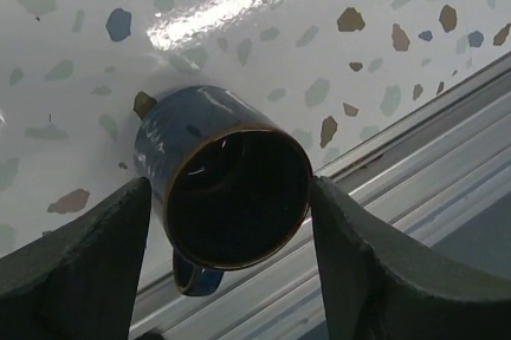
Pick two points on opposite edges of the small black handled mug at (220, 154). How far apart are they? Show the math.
Real size ≈ 9.0 cm
Endpoints: (198, 86), (256, 264)
Apparent size = √((256 − 198)² + (264 − 86)²) = 187 px
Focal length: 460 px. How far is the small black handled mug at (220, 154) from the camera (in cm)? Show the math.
Distance from the camera = focal length × real size ÷ apparent size = 460 × 9.0 ÷ 187 = 22.1 cm
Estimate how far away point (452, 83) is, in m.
0.322
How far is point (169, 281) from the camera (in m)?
0.274
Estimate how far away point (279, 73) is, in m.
0.263
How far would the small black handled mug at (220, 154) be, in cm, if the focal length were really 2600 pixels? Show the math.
Distance from the camera = focal length × real size ÷ apparent size = 2600 × 9.0 ÷ 187 = 125.1 cm
